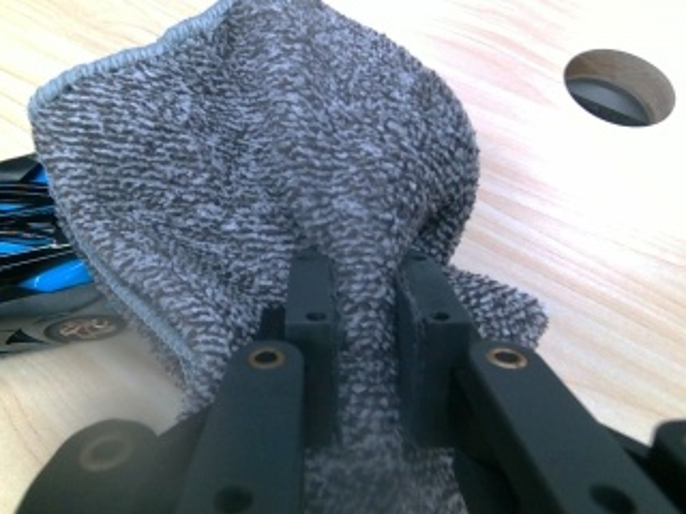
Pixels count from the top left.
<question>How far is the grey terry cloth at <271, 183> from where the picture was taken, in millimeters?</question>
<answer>105 millimeters</answer>
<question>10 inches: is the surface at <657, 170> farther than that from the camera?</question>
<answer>no</answer>
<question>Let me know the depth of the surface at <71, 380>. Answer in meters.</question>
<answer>0.149 meters</answer>
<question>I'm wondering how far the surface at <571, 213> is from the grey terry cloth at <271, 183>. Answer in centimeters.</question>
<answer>13.7 centimeters</answer>
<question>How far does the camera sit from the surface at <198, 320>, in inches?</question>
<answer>3.4 inches</answer>
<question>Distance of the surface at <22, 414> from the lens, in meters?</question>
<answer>0.143 meters</answer>
